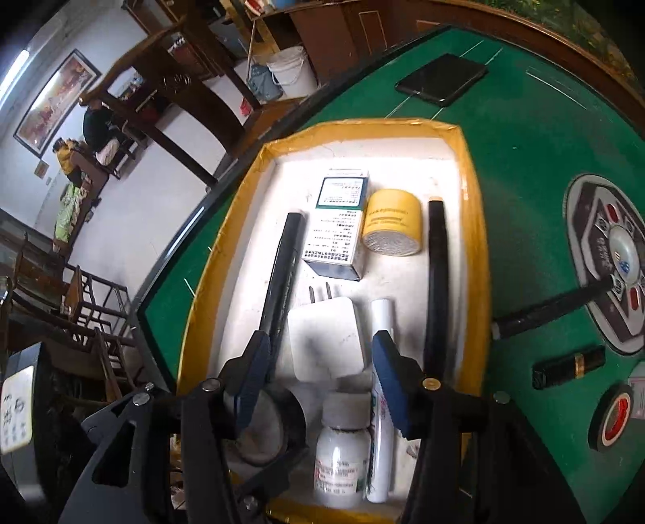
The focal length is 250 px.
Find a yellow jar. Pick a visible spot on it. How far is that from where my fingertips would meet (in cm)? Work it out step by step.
Where the fingertips would meet: at (323, 339), depth ≈ 12.9 cm
Yellow jar: at (391, 230), depth ≈ 14.3 cm
Forward = object depth - fingertip depth = 14.3 - 12.9 = 1.4 cm
Right of the fingertips ≈ 4.1 cm
Down from the fingertips ≈ -6.1 cm
Straight-line distance = sqrt(forward^2 + right^2 + down^2) = sqrt(1.4^2 + 4.1^2 + (-6.1)^2) = 7.5 cm
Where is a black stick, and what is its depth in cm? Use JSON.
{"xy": [437, 274], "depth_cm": 14.9}
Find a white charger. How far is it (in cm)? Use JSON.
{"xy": [327, 339], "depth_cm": 14.8}
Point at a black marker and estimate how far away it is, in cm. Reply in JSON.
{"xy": [282, 274], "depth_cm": 18.4}
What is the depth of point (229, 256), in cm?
20.0
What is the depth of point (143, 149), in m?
2.401
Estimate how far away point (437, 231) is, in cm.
15.8
